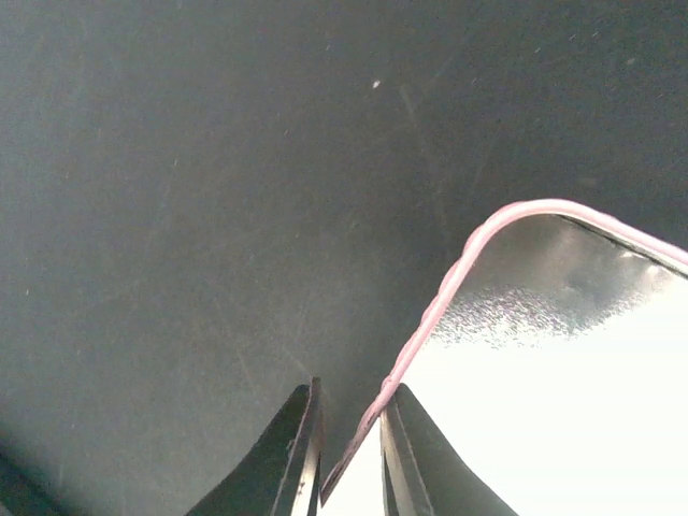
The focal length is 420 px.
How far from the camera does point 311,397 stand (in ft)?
0.268

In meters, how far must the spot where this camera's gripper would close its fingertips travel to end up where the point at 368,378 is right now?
0.038

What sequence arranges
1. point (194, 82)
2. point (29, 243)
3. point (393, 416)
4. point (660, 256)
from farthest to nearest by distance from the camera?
point (29, 243)
point (194, 82)
point (660, 256)
point (393, 416)

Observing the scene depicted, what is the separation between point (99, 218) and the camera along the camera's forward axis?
0.168 metres

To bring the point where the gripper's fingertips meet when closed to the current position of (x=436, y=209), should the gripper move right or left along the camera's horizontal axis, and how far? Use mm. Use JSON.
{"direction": "right", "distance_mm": 25}

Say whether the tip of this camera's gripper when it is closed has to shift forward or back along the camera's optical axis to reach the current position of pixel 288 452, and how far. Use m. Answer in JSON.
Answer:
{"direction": "back", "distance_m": 0.034}

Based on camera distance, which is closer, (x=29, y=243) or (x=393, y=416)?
(x=393, y=416)

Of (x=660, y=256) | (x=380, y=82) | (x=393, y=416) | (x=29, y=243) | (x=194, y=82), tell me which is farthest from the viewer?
(x=29, y=243)

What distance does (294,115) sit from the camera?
13.4cm

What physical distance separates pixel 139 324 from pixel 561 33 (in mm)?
170

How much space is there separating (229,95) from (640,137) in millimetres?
121

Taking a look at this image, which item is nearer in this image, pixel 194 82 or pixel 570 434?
pixel 570 434

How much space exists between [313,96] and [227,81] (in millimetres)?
33

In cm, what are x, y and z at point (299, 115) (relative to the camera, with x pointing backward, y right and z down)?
(-13.3, -1.3, -4.6)

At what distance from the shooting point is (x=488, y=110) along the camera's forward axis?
0.372ft

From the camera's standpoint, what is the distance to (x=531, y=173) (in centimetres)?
11.1

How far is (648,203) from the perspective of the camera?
0.336 feet

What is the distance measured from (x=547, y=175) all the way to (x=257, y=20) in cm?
10.2

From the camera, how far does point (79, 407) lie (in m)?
0.182

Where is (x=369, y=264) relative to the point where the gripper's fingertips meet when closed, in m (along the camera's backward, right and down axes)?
(-0.034, 0.006, -0.032)

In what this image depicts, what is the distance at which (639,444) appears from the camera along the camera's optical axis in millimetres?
106

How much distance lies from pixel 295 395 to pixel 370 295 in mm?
53

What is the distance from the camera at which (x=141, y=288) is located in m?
0.163

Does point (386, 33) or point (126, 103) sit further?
point (126, 103)

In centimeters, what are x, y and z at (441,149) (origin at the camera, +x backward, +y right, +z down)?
(-11.9, 2.9, -3.1)

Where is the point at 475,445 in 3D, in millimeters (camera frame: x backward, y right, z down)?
(-121, 39, 54)

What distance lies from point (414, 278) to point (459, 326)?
0.019m
